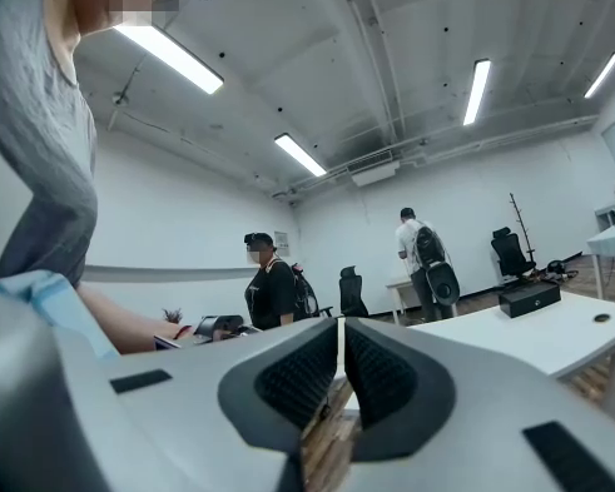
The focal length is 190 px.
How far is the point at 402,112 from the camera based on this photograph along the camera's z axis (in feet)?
7.731

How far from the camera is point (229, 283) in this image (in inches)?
106.79

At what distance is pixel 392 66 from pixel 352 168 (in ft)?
5.739

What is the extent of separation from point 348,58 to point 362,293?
375.6 cm

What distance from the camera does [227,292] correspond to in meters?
2.651

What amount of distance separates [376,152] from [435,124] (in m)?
1.494

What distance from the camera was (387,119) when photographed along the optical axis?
238.6 cm

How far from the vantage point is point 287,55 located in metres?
1.445

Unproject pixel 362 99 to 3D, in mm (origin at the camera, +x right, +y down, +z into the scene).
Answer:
(710, -2025, 2088)

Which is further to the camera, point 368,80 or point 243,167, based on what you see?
point 243,167

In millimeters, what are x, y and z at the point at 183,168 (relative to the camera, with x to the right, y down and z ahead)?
(-1775, -1035, 2347)

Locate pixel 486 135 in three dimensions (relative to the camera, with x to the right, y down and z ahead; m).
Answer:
(3.137, -1.916, 2.112)

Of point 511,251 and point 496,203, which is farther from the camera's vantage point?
point 496,203

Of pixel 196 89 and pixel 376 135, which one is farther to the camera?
pixel 376 135

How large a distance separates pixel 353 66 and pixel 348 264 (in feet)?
10.805

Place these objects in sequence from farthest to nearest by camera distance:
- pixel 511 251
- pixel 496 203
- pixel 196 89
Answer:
pixel 496 203 > pixel 511 251 > pixel 196 89

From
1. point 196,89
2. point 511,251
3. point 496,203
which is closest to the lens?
point 196,89

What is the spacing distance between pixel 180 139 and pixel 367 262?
3591mm

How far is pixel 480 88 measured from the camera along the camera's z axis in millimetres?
1125

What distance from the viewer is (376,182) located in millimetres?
3540

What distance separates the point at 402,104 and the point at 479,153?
190.6cm

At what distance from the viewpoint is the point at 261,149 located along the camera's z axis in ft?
9.199

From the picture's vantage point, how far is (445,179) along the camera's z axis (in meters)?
2.846
